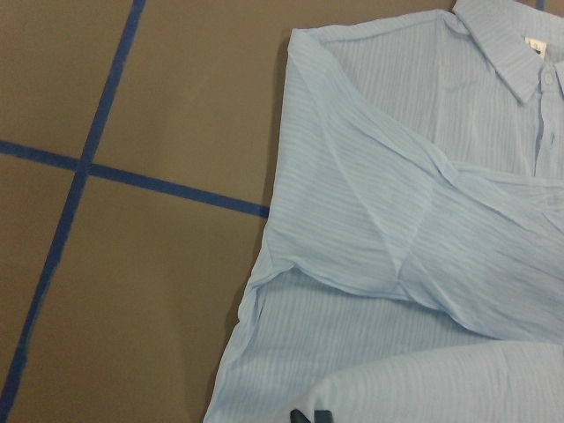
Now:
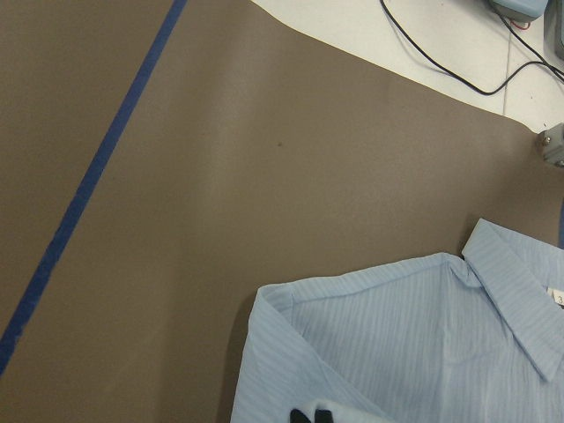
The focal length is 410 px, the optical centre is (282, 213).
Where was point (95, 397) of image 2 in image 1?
[184, 101]
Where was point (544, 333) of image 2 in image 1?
[521, 70]
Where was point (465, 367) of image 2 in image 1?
[457, 91]
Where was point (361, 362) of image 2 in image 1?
[375, 85]
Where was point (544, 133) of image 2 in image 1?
out of view
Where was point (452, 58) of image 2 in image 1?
out of view
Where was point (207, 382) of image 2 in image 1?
[261, 94]
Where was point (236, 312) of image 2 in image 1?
[277, 49]
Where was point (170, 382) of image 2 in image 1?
[235, 94]
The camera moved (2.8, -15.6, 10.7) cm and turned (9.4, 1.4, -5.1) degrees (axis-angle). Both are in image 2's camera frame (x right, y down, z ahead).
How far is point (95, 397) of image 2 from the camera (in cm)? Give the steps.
Match in image 1: (184, 101)
Lens distortion: small
With the camera's turn undone = (184, 101) rotated by (-9.4, -1.4, 5.1) degrees = (184, 162)
Disparity in y = 162 - 397 = -235 px
Pixels from centre = 162 - 213 = -51 px
Depth = (focal length · move down - pixels from centre · move ahead) / disparity = (410 · (-15.6) - (-51) · 10.7) / (-235) = (-6396 - (-545.7)) / (-235) = -5850.3 / (-235) = 24.9 cm
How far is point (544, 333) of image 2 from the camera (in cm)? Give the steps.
Match in image 1: (521, 70)
Lens distortion: small
With the camera's turn undone = (521, 70) rotated by (-9.4, -1.4, 5.1) degrees = (507, 163)
Disparity in y = 163 - 333 = -170 px
Pixels from centre = 163 - 213 = -50 px
Depth = (focal length · move down - pixels from centre · move ahead) / disparity = (410 · (-15.6) - (-50) · 10.7) / (-170) = (-6396 - (-535)) / (-170) = -5861 / (-170) = 34.5 cm
